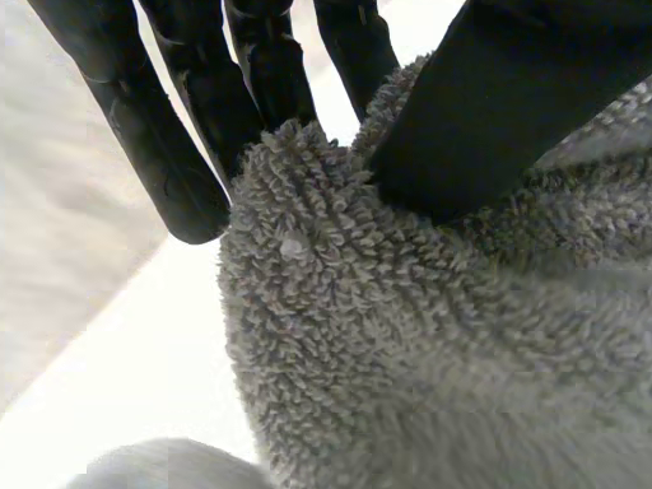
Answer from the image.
Prompt: distance from camera to pixel x=49, y=385?
Response: around 49.3 centimeters

Prompt: Tell me by how much pixel x=431, y=15 is farther from the camera than pixel x=69, y=427.
Response: around 21.3 centimeters

Prompt: Pixel x=42, y=386 is how far from the camera?
Response: around 49.9 centimeters

Prompt: distance from camera to pixel x=175, y=250?
Response: around 56.1 centimeters

Prompt: Calculate the distance from pixel x=175, y=250 to pixel x=42, y=386.
Response: around 18.6 centimeters

